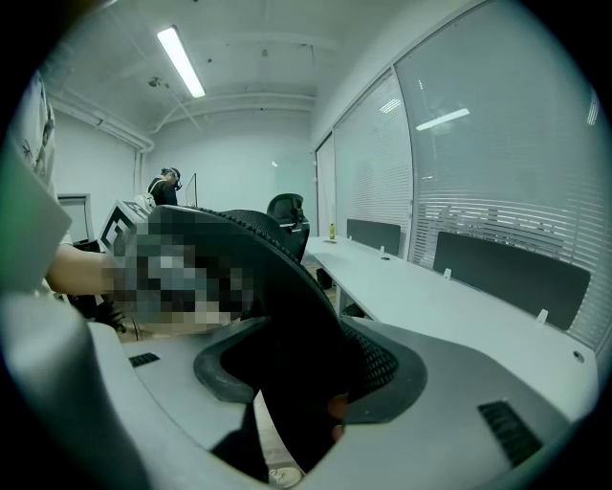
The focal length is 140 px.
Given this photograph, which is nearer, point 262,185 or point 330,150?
point 330,150

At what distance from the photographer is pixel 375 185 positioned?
1.230 m

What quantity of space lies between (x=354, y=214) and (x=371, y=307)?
1.308m

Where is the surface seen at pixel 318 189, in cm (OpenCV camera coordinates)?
(22.8, -109.6, 278.8)

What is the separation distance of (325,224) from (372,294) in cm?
220.0

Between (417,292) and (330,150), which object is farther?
(330,150)

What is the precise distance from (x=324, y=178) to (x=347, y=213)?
1.076 metres

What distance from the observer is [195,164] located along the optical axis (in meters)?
2.386

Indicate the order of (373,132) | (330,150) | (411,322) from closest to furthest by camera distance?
(411,322) < (373,132) < (330,150)

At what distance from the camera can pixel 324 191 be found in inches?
100.67

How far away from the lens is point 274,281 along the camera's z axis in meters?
0.082

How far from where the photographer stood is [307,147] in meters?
2.790

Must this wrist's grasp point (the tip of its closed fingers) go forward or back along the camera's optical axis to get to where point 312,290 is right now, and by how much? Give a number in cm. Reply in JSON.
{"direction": "back", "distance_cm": 2.6}

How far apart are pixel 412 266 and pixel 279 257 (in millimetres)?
1081

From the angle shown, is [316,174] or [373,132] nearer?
[373,132]

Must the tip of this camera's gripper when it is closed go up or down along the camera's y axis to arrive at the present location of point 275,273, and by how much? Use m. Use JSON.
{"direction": "up", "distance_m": 0.037}

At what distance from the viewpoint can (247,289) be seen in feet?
0.298

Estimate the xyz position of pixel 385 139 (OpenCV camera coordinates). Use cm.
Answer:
(67.1, -90.4, 99.0)

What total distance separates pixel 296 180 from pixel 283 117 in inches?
60.45

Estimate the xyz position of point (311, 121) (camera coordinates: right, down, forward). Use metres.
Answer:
(0.082, -2.720, 2.616)

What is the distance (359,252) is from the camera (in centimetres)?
123.5

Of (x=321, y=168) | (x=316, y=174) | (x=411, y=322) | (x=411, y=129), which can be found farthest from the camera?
(x=316, y=174)

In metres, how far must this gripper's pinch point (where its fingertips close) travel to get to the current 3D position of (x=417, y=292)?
0.720

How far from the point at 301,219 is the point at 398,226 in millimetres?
732

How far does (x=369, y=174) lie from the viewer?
4.227 ft

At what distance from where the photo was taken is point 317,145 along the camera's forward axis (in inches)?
96.09

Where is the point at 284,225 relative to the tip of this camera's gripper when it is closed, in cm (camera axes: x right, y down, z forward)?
(-13.2, -17.0, 75.7)
